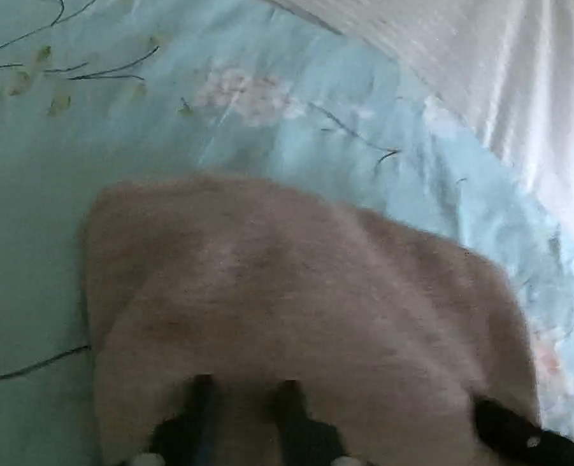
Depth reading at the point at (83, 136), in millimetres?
170 mm

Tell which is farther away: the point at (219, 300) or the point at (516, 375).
the point at (516, 375)

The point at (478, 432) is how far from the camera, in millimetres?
148 mm

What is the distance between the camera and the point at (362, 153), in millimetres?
289 mm

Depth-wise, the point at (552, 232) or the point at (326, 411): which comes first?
the point at (326, 411)

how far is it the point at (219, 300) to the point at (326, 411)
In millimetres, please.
52 mm

